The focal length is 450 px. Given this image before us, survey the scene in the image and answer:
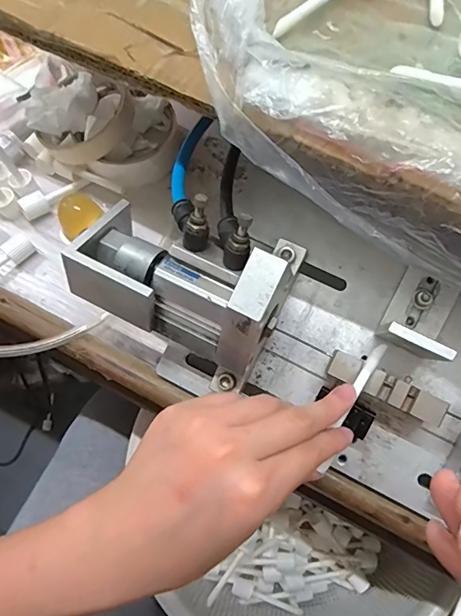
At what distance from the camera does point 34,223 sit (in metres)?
0.387

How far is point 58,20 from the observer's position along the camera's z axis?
264mm

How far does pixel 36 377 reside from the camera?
3.418 ft

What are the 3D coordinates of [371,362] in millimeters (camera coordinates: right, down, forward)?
(83, 32, 258)

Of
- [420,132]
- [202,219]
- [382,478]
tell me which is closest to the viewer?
[420,132]

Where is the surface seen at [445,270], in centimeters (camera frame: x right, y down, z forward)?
(11.1, -1.9, 22.6)

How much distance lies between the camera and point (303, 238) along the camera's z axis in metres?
0.303

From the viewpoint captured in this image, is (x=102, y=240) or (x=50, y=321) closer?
(x=102, y=240)

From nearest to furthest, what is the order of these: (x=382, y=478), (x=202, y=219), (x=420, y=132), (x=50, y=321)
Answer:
(x=420, y=132)
(x=202, y=219)
(x=382, y=478)
(x=50, y=321)

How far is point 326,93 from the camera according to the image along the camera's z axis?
21.2 centimetres

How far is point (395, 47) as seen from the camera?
0.241m

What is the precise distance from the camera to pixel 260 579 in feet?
1.649

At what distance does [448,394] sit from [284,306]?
11.9 centimetres

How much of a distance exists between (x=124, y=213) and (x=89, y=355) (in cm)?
10.8

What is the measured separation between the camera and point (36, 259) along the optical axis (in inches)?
14.71

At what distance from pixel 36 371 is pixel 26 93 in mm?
775

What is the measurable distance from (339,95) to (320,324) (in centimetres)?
14.1

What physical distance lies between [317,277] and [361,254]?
1.30 inches

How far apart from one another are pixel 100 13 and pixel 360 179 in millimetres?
183

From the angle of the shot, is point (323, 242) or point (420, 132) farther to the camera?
point (323, 242)

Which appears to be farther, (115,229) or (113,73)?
(115,229)

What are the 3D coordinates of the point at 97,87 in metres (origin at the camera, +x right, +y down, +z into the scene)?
(-0.115, -0.192, 0.400)

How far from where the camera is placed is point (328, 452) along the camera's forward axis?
0.745 ft
